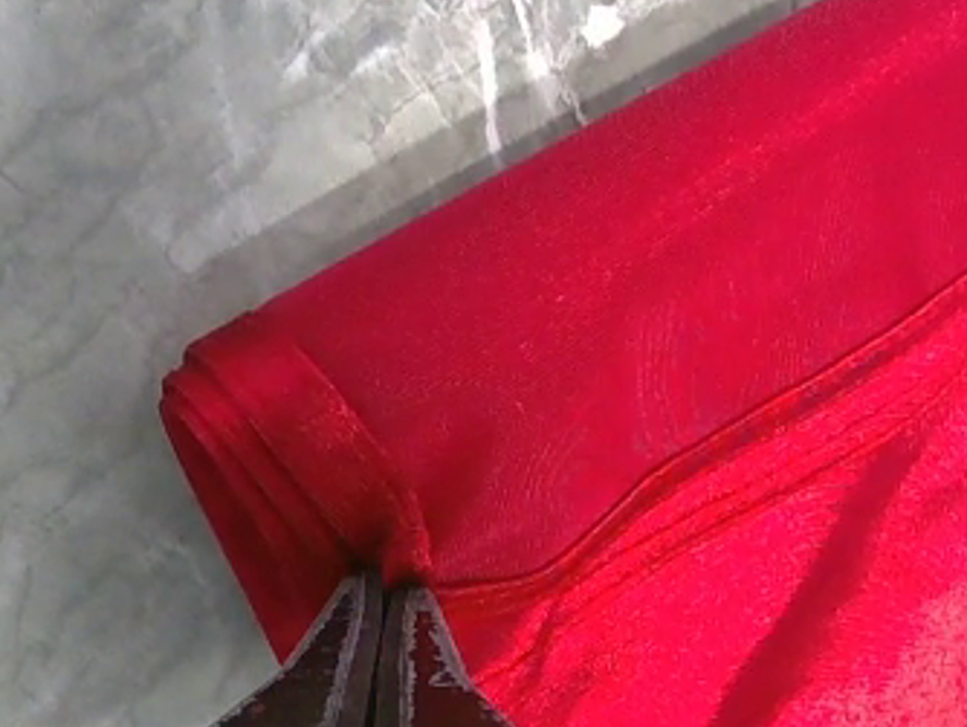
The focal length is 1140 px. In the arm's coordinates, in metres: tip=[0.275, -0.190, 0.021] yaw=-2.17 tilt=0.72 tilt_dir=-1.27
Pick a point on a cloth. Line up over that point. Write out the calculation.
Cloth: at (296, 453)
Going straight down, the gripper lands at: (357, 577)
Error right in the picture ≈ -0.012 m
Error up in the picture ≈ 0.023 m
Picture right, in the arm's axes = (cos(yaw), sin(yaw)) = (cos(-2.17), sin(-2.17)) = (-0.564, -0.826)
Picture up, in the arm's axes = (-sin(yaw), cos(yaw)) = (0.826, -0.564)
Move = error right × picture right + error up × picture up = -0.012 × (-0.564, -0.826) + 0.023 × (0.826, -0.564) = (0.026, -0.003) m
New position = tip + move = (0.275, -0.190) + (0.026, -0.003) = (0.301, -0.193) m
Length of the move = √(0.026² + (-0.003)²) = 0.026 m
Lined up to begin with (within 0.02 m)? 0.026 ≥ 0.02, so no
